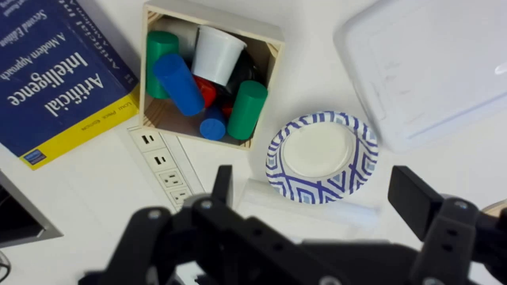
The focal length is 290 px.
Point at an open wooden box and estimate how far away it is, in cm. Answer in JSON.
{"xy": [214, 18], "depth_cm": 28.0}
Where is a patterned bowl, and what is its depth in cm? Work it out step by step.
Pixel: (317, 152)
Edge pixels: (268, 150), (375, 164)
Span in the image = sqrt((375 - 268)^2 + (164 - 150)^2) = 108 px
Physical span: about 14.6 cm
Distance from the camera = focal length * physical span / span in the image = 290 * 14.6 / 108 = 39.2 cm
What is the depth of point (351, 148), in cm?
41.1
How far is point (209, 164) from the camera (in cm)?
43.3
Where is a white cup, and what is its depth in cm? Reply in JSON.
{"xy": [218, 56], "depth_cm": 27.0}
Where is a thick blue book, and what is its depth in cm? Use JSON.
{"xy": [56, 75], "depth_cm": 30.9}
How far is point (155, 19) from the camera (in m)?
0.269
